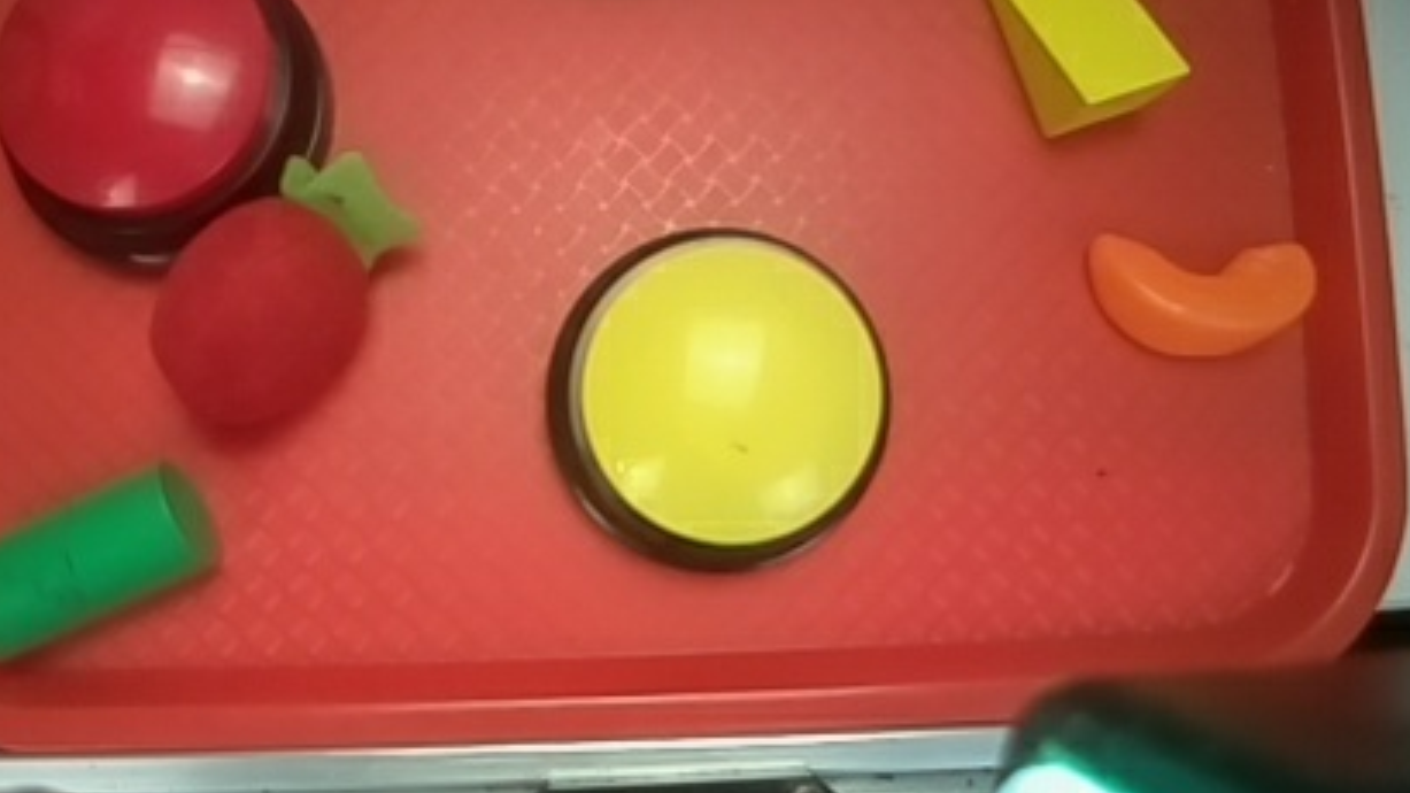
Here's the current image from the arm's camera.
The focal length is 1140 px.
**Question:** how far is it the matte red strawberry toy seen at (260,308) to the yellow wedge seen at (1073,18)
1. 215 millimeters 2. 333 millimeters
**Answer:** 1. 215 millimeters

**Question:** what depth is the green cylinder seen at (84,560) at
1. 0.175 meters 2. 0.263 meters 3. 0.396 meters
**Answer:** 2. 0.263 meters

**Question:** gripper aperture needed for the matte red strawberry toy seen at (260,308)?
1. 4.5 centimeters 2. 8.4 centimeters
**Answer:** 1. 4.5 centimeters

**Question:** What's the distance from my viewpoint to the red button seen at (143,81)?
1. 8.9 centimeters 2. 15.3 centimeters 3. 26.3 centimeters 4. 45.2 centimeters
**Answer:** 3. 26.3 centimeters

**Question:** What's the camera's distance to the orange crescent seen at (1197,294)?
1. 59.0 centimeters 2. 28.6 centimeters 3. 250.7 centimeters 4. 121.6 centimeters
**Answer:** 2. 28.6 centimeters

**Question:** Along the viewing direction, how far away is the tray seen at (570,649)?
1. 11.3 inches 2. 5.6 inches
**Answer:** 1. 11.3 inches

